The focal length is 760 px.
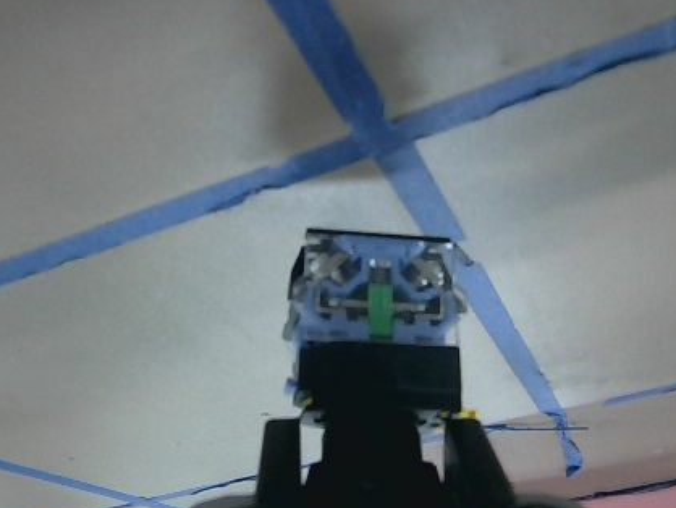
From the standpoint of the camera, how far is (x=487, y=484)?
122 millimetres

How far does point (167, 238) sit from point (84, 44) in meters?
0.07

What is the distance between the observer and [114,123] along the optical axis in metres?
0.16

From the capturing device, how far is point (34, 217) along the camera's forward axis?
0.18m

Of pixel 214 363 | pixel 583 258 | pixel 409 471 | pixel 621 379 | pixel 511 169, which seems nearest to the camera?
pixel 409 471

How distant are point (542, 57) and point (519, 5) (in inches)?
0.63

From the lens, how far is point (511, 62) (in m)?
0.16

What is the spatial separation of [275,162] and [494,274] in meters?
0.09

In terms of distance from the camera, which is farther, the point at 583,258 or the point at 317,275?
the point at 583,258

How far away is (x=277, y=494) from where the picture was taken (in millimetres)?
119

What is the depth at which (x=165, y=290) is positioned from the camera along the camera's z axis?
224 mm

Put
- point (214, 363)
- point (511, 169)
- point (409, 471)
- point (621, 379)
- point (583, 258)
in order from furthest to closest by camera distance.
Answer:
point (621, 379), point (214, 363), point (583, 258), point (511, 169), point (409, 471)

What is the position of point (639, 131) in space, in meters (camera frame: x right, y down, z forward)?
(0.071, -0.029, 0.181)

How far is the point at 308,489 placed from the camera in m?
0.14

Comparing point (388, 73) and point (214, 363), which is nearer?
point (388, 73)

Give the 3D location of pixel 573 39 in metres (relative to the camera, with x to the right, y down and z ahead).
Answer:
(0.047, -0.043, 0.153)

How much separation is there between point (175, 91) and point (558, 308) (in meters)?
0.16

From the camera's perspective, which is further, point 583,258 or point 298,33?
point 583,258

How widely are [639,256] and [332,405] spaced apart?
134mm

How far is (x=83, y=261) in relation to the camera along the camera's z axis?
204mm

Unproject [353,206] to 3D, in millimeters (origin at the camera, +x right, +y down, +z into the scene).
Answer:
(4, -12, 195)

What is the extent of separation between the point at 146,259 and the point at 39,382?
0.316 feet

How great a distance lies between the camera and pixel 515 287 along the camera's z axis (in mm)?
246
